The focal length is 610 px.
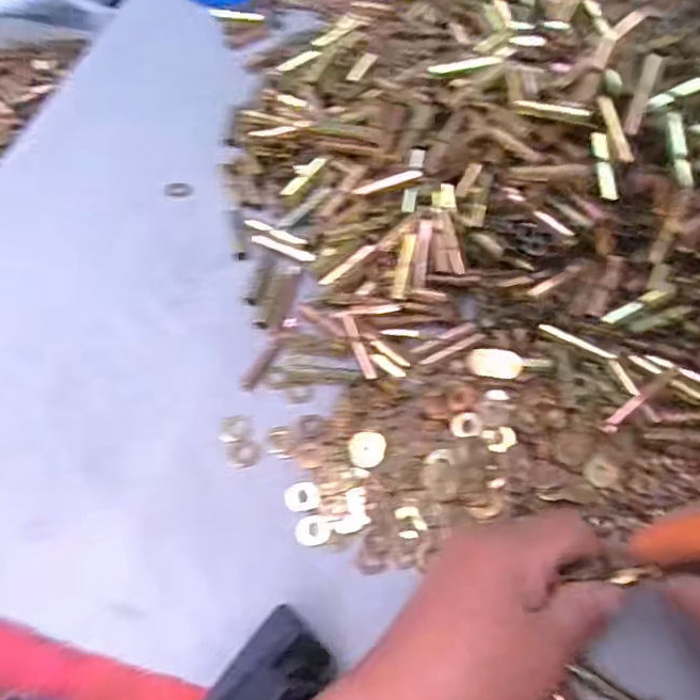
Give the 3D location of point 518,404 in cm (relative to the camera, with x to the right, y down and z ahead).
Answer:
(9.9, 3.3, 35.8)

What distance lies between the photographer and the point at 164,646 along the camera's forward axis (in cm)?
29.1

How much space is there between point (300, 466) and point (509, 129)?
9.53 inches

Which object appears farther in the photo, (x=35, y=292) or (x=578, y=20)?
(x=578, y=20)

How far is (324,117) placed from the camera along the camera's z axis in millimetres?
455

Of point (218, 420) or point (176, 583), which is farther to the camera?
point (218, 420)

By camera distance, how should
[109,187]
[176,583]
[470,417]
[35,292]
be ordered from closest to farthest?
[176,583] < [470,417] < [35,292] < [109,187]

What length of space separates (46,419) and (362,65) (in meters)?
0.331

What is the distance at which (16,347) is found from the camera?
14.75 inches

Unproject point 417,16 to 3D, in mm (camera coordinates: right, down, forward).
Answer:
(63, -308, 568)

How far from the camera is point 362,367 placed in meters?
0.379

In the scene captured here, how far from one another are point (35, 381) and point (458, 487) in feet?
0.834

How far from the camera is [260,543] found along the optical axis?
1.053 feet

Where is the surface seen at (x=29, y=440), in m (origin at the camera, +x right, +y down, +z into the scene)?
(-0.180, 0.051, 0.343)

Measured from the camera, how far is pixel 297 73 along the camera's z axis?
491 mm

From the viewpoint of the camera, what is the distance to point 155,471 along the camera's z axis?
0.341m

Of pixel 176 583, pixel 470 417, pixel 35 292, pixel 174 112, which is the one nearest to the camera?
pixel 176 583

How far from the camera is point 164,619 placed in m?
0.296

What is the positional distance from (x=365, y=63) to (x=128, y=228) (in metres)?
0.215

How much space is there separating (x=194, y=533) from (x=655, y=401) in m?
0.267

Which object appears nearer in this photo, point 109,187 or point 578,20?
point 109,187

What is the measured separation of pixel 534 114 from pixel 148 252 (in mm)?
272

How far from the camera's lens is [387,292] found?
39.5 centimetres
